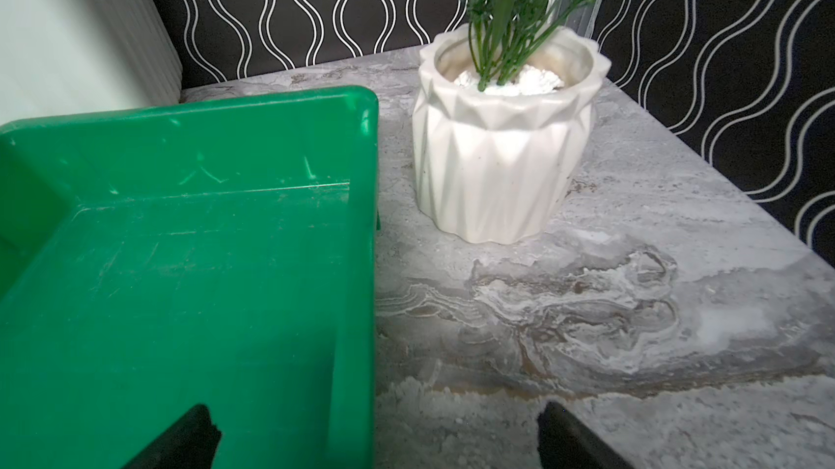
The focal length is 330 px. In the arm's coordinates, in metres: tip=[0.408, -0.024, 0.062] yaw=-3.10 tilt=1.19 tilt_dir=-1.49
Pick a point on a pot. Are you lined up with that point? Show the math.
Pot: at (496, 147)
Going straight down, the gripper lands at: (382, 425)
Error right in the image ≈ 0.052 m
Error up in the image ≈ 0.101 m
Image right, in the arm's axes = (cos(yaw), sin(yaw)) = (cos(-3.10), sin(-3.10)) = (-0.999, -0.042)
Image up, in the arm's axes = (-sin(yaw), cos(yaw)) = (0.042, -0.999)
Move = error right × image right + error up × image up = 0.052 × (-0.999, -0.042) + 0.101 × (0.042, -0.999) = (-0.048, -0.103) m
New position = tip + move = (0.408, -0.024) + (-0.048, -0.103) = (0.360, -0.127) m
Length of the move = √((-0.048)² + (-0.103)²) = 0.114 m
Lined up (within 0.02 m)? 0.114 ≥ 0.02, so no
